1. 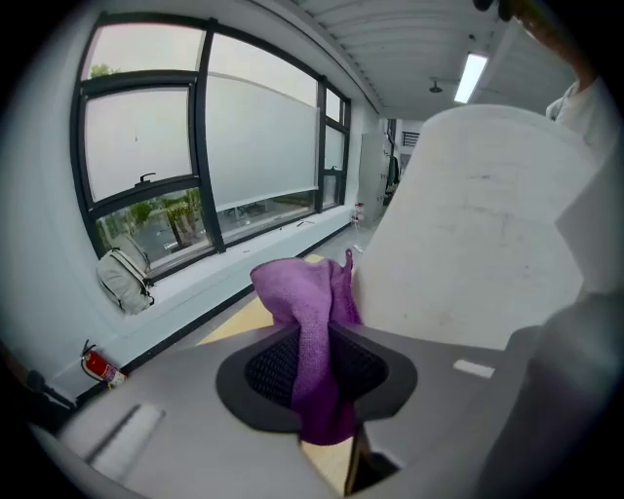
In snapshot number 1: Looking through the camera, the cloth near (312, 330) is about 0.1 metres away.
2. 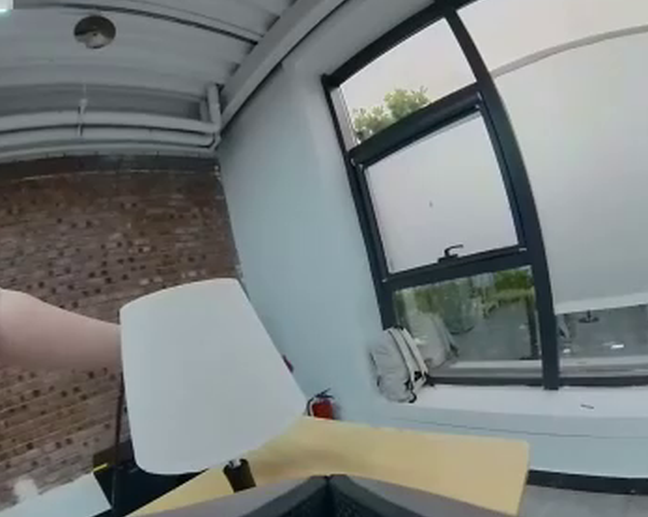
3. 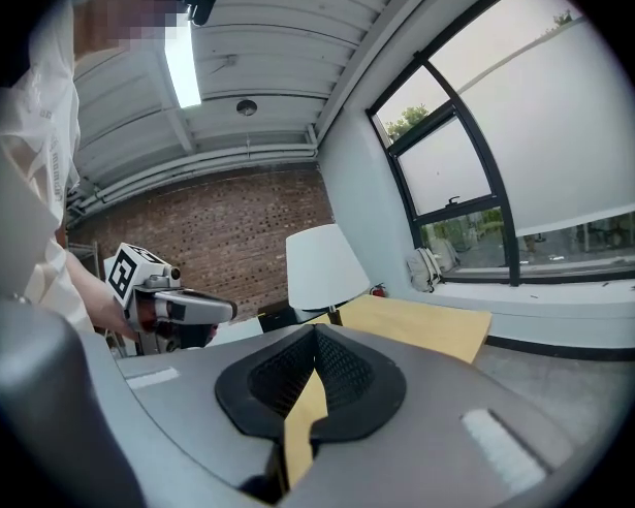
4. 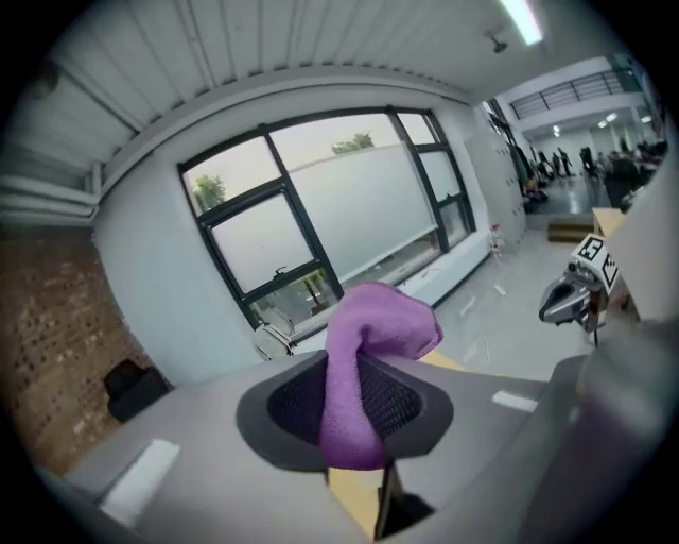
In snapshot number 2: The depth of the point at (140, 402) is 0.2 metres.
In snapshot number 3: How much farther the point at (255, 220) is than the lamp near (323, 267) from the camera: 1.7 metres.
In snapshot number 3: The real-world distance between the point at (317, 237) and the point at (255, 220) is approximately 2.0 metres.
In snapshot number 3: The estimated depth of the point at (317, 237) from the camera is 0.3 metres.
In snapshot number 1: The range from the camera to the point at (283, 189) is 1.7 metres.
